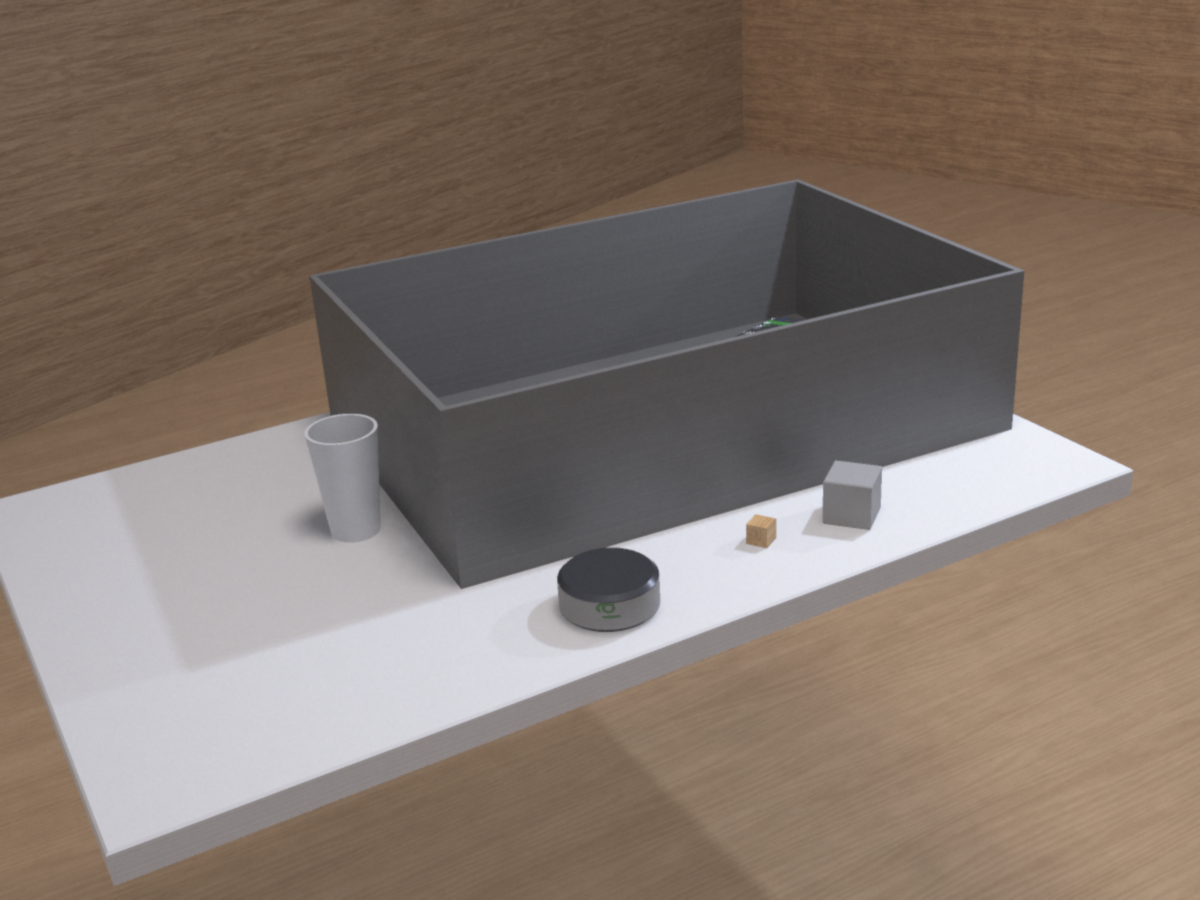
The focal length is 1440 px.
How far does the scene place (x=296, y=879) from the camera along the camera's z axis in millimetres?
2116

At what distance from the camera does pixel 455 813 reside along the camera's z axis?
2.228m

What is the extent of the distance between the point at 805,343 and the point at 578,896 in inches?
42.09

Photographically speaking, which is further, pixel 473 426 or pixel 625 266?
pixel 625 266

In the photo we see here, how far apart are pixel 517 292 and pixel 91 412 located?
95.99 inches

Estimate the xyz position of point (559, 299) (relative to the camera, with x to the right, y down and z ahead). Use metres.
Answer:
(-0.046, -0.171, 1.630)

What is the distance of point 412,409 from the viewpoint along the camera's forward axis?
4.095ft

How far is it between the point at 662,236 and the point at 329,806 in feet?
3.683

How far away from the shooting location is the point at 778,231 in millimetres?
1726

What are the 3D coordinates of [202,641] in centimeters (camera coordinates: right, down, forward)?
(-33.0, 15.9, 119.2)

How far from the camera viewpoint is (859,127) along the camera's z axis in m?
5.340

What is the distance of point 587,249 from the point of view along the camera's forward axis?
1.621m

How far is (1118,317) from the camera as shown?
3.907m

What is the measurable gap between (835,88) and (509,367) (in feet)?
13.238

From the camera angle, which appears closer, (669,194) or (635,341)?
(635,341)

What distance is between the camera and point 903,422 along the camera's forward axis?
1.396 meters

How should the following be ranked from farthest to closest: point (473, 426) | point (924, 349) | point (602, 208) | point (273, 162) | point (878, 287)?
point (602, 208), point (273, 162), point (878, 287), point (924, 349), point (473, 426)
